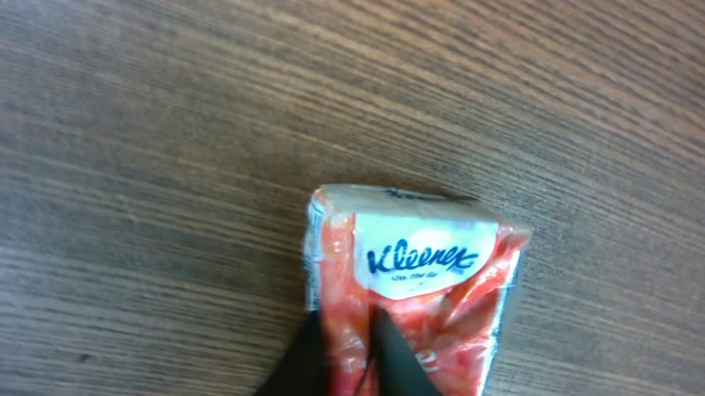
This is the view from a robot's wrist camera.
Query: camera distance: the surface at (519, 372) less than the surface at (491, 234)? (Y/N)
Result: N.
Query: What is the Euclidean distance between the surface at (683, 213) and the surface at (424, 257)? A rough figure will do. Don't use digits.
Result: Eleven centimetres.
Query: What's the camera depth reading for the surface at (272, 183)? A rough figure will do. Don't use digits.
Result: Ten centimetres.
